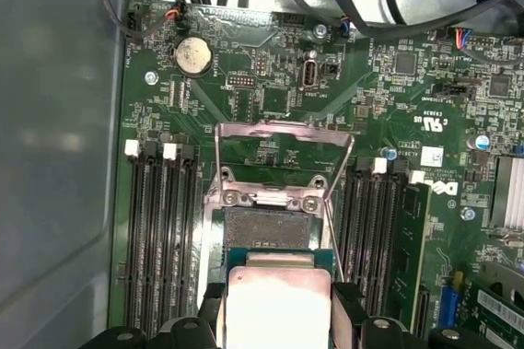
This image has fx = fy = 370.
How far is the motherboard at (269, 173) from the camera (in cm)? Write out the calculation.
True size ≈ 23.0 cm
Opposite edges: (118, 165), (507, 186)
Apparent size = sqrt((507 - 118)^2 + (186 - 165)^2) = 390 px
Distance = focal length * true size / apparent size = 370 * 23.0 / 390 = 21.8 cm
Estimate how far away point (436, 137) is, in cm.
21.9
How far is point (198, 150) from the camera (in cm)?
21.6
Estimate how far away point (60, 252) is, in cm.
16.2
